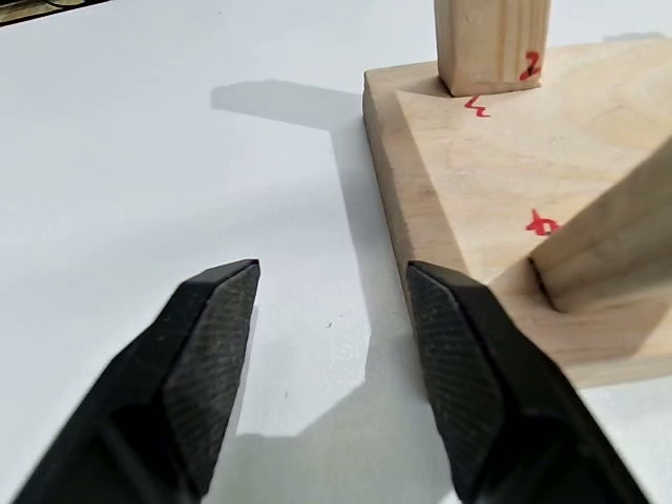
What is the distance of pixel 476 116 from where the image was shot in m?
0.140

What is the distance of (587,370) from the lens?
83 millimetres

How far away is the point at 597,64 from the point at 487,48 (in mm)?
69

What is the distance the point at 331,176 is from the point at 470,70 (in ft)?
0.249

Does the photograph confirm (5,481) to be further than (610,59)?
No

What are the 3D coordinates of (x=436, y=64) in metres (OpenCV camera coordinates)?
(0.051, -0.100, 0.162)

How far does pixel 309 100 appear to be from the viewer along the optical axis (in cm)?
19.2

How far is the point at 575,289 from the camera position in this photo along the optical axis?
0.258 feet

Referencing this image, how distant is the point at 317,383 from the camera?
10.4 cm

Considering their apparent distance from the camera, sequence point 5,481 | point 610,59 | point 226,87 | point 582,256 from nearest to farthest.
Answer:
point 582,256 < point 5,481 < point 610,59 < point 226,87

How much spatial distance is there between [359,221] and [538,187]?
0.069 m

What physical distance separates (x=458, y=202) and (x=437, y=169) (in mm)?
18

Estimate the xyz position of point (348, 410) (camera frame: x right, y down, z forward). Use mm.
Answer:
(4, 46, 100)

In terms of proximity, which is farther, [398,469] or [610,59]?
[610,59]

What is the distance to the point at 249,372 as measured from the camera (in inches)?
4.24

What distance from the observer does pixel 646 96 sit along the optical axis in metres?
0.139

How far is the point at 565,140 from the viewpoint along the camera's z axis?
0.128 m

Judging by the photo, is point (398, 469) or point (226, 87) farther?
point (226, 87)

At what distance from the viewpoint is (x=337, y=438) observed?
0.313ft

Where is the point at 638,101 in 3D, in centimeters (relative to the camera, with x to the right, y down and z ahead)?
(13.4, -7.1, 13.8)

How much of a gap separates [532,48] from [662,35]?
178mm

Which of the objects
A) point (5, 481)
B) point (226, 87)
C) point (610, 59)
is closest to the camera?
point (5, 481)
